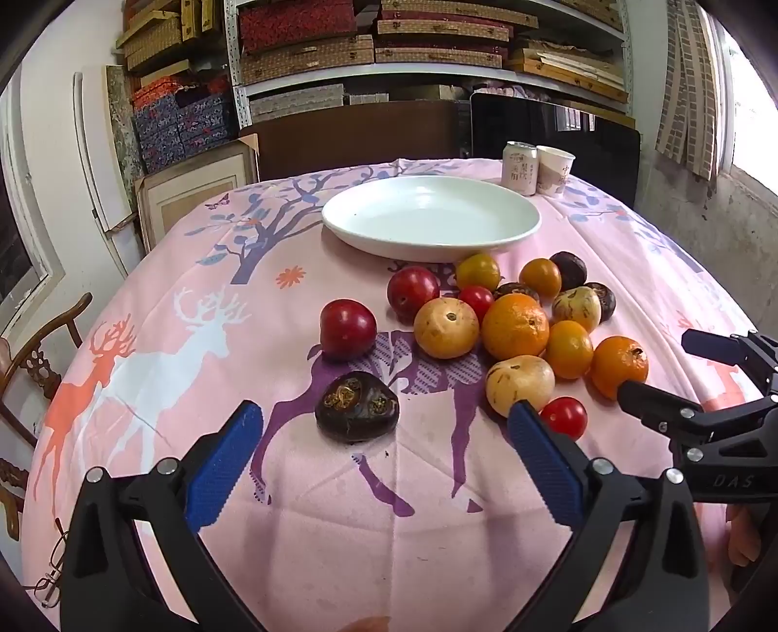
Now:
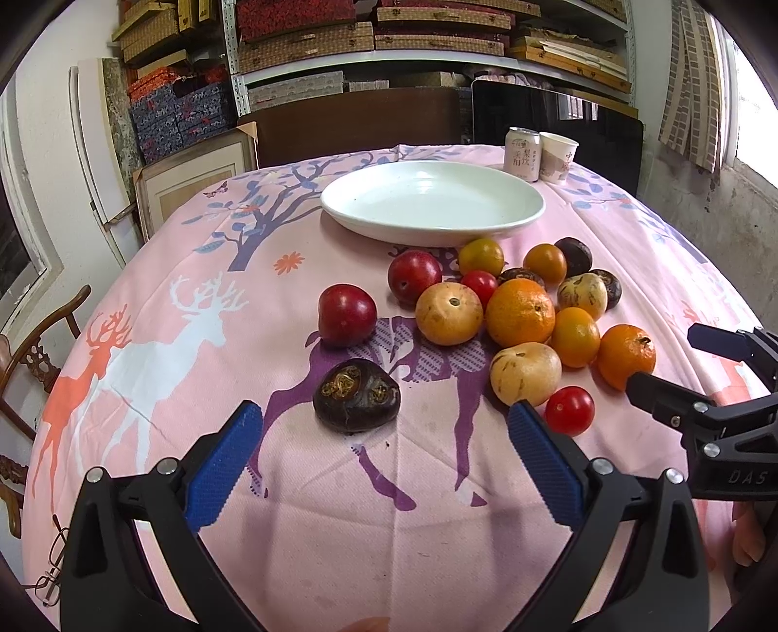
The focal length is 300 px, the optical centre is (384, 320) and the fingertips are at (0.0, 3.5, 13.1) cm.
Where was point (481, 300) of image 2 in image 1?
[477, 315]
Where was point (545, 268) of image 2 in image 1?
[540, 283]
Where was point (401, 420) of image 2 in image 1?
[400, 430]
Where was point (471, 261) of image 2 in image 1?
[468, 276]
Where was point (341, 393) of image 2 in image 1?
[342, 404]
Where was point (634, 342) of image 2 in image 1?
[627, 353]
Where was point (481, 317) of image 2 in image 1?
[477, 331]
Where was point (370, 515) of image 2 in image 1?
[370, 521]
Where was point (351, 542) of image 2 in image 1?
[352, 545]
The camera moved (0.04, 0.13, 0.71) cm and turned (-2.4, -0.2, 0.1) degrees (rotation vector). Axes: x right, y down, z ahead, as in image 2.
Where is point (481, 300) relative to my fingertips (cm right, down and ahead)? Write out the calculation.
In image 1: (477, 315)
Lens distortion: small
Corrected for the turn = (477, 315) rotated by (2.4, 0.2, -0.1) degrees = (478, 302)
Disparity in x = 478 − 481 = -3 px, too small to triangulate
Depth by eye ≈ 19.8 cm
Right of the camera ≈ 6.6 cm
Down from the camera ≈ -1.4 cm
From the fingertips = (right, down, depth) − fingertips = (6.6, -1.4, 19.8) − (0.0, 3.5, 13.1) = (6.6, -4.9, 6.7) cm
Would closing now pinch that exact spot? no
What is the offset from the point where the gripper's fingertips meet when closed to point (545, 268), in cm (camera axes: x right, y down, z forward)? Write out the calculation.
In image 1: (540, 283)
Lens distortion: too large to triangulate
Depth by eye ≈ 21.7 cm
Right of the camera ≈ 13.1 cm
Down from the camera ≈ -4.3 cm
From the fingertips = (right, down, depth) − fingertips = (13.1, -4.3, 21.7) − (0.0, 3.5, 13.1) = (13.1, -7.8, 8.6) cm
Would closing now pinch that exact spot? no
